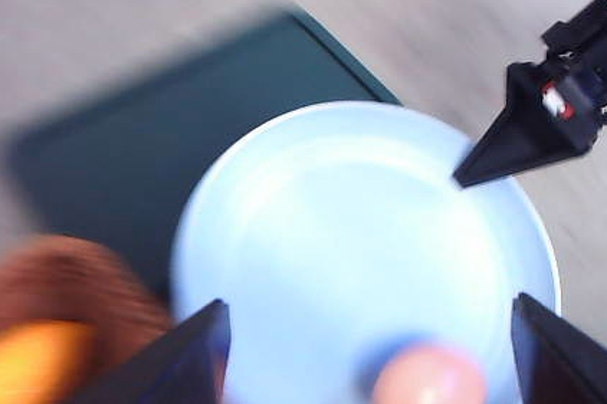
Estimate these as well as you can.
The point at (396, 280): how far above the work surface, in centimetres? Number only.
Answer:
10.9
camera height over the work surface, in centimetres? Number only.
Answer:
41.8
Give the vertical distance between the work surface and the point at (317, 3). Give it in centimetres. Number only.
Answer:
0.0
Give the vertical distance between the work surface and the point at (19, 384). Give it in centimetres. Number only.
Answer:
5.3
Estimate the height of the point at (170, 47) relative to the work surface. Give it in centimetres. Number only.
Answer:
0.0
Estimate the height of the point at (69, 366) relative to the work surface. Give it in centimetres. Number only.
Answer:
3.1
